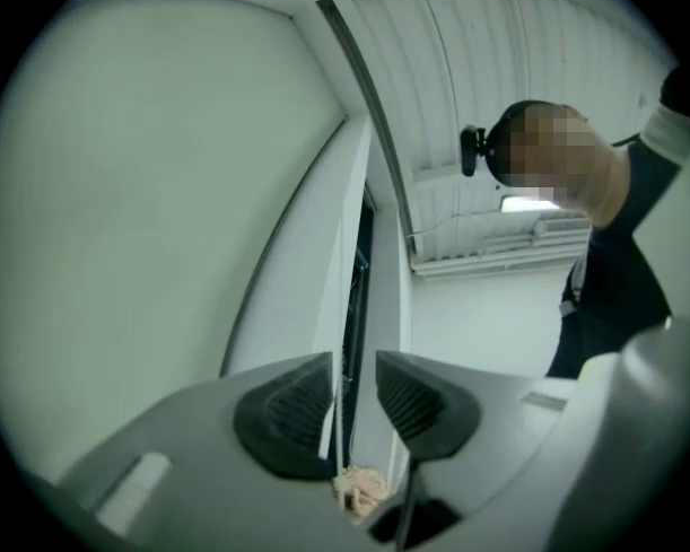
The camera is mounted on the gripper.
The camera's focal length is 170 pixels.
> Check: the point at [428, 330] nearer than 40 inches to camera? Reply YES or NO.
NO
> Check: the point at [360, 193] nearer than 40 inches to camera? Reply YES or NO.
YES
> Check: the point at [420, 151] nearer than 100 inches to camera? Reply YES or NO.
YES
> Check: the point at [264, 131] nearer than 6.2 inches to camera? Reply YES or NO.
NO
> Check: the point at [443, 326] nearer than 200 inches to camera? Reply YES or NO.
YES
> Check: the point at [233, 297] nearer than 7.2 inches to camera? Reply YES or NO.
NO
